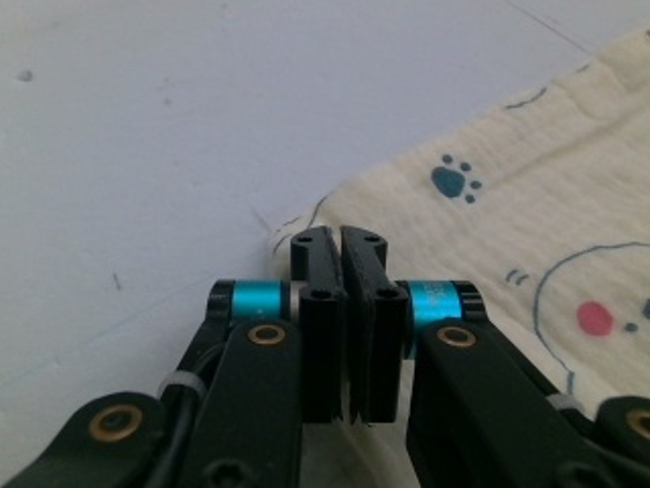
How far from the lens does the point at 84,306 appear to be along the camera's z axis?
11.1 cm

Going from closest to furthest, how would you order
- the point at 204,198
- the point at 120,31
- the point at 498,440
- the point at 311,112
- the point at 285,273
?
the point at 498,440, the point at 285,273, the point at 204,198, the point at 311,112, the point at 120,31

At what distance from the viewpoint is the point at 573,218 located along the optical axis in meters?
0.135

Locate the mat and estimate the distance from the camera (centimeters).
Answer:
(411, 222), 11.5 centimeters

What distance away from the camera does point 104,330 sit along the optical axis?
10.9 cm

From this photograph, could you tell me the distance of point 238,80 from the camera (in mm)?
162

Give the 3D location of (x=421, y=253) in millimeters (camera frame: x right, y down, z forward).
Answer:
(23, 2, 108)

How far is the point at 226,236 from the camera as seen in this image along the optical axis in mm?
125

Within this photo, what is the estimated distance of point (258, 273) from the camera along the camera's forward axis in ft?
0.382

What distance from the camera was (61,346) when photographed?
106 mm

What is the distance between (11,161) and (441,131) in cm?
14.3

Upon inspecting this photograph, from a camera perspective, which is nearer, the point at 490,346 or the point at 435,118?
the point at 490,346

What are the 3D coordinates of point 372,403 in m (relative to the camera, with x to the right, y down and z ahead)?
(0.008, 0.028, 0.079)

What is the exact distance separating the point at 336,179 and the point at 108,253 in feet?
0.232

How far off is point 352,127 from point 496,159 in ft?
0.156

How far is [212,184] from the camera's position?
0.135 metres

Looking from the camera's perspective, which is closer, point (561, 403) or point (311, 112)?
point (561, 403)

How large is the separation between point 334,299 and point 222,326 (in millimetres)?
21

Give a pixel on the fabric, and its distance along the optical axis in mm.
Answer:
[561, 204], 137 mm
